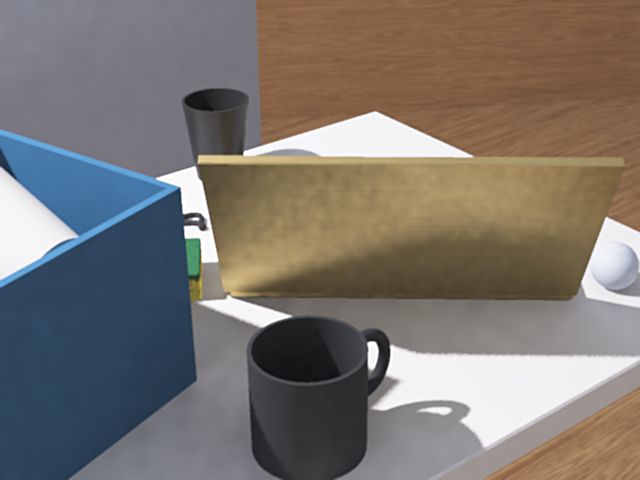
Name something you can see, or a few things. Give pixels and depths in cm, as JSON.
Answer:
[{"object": "mug", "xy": [315, 412], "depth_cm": 69.0}, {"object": "laptop", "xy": [406, 225], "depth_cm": 82.9}]

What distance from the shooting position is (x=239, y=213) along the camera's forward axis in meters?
0.820

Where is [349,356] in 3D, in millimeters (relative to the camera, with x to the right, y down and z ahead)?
(21, 84, 750)

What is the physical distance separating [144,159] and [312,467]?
837mm

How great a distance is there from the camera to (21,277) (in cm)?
63.7

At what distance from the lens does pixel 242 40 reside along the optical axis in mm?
1492

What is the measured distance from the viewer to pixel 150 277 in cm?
74.1

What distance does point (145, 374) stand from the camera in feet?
2.515

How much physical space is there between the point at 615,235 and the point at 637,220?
2.046 m

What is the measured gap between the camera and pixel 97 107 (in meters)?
1.390

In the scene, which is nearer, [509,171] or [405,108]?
[509,171]

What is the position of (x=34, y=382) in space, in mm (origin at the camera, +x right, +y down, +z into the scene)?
(-184, 92, 671)

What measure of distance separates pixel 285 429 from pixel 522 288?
301 mm

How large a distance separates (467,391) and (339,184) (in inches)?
7.46

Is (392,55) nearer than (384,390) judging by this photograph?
No

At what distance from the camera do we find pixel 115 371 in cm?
73.7

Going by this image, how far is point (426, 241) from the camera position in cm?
84.8
